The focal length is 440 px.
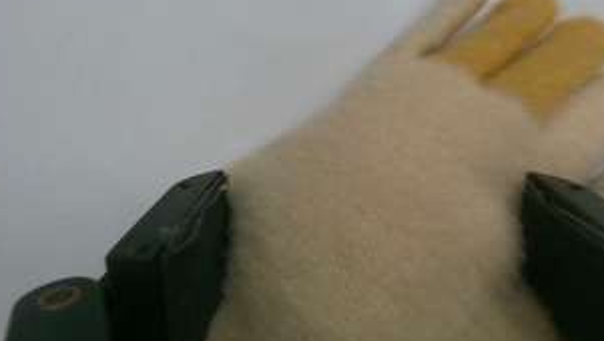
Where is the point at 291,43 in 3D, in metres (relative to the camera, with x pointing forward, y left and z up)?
(0.145, 0.003, 0.042)

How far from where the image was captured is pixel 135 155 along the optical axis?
125 mm

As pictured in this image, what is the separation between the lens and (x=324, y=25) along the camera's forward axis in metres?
0.149

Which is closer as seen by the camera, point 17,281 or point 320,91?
point 17,281

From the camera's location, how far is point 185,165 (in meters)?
0.124

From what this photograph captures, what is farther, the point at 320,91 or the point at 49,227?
the point at 320,91

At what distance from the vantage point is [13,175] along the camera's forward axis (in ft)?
0.400

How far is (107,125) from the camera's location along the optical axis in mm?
130

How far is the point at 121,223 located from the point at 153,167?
0.017 metres

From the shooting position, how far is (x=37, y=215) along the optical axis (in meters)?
0.117

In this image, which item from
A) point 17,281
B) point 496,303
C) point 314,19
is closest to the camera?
point 496,303

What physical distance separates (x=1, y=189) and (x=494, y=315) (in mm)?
125

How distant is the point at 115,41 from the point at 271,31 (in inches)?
1.94

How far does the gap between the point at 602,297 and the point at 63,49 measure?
0.155m

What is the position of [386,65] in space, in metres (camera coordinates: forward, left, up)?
(0.127, -0.025, 0.031)

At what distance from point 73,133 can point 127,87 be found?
0.067ft

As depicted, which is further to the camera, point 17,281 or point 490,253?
point 17,281

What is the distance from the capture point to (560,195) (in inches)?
3.25

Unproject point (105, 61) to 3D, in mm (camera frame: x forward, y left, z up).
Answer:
(139, 60, 34)

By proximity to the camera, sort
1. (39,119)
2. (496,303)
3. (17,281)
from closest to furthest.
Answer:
(496,303) < (17,281) < (39,119)

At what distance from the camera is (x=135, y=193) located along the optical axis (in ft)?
0.395

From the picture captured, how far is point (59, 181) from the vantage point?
0.121 m

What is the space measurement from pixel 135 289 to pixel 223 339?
2.7cm
